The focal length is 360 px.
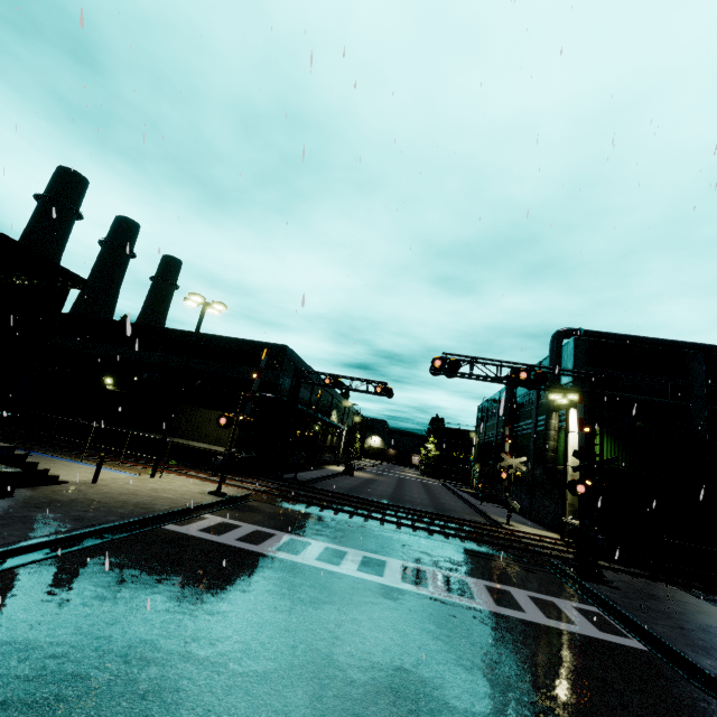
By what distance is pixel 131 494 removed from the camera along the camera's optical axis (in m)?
14.3

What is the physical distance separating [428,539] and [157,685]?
14834mm

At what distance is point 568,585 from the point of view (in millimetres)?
14133

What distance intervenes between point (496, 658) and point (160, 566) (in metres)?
8.03

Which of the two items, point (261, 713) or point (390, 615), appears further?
point (390, 615)

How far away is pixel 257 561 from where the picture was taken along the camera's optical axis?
10.4m

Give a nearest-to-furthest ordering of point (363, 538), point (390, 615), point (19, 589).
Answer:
point (19, 589) → point (390, 615) → point (363, 538)

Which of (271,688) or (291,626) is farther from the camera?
(291,626)

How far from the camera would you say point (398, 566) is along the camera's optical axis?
12531 millimetres

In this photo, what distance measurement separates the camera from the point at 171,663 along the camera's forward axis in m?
5.53

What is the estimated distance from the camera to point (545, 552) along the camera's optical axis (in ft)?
57.6

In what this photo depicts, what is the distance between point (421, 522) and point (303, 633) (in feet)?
48.3

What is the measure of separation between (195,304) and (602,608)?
74.8ft

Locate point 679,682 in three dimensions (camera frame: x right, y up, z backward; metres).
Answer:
(7.15, -7.23, -7.99)

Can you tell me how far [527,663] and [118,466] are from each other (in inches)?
860

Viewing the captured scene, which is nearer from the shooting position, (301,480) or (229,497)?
(229,497)

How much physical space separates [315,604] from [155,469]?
542 inches

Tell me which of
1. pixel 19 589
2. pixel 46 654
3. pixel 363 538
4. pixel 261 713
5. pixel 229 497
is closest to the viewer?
pixel 261 713

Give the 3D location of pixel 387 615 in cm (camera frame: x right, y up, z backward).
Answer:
(68, -614, -856)

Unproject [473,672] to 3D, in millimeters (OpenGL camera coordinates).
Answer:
(2192, -5999, -6844)

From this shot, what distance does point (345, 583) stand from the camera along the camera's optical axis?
397 inches

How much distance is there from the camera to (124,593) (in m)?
7.32

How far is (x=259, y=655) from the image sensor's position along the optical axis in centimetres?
612
